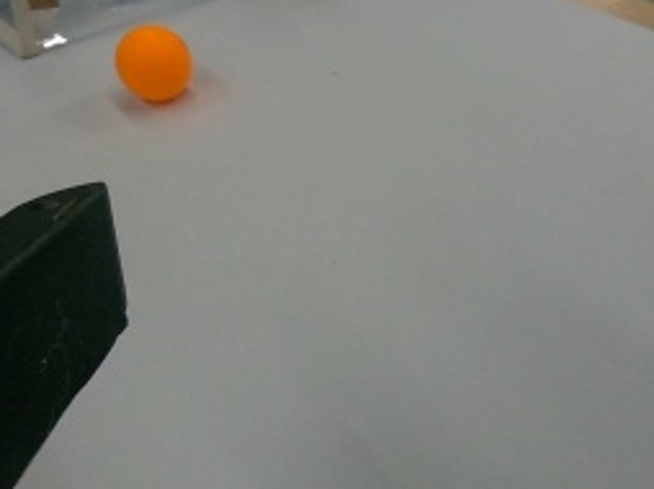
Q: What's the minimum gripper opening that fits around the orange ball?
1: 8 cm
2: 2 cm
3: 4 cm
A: 3
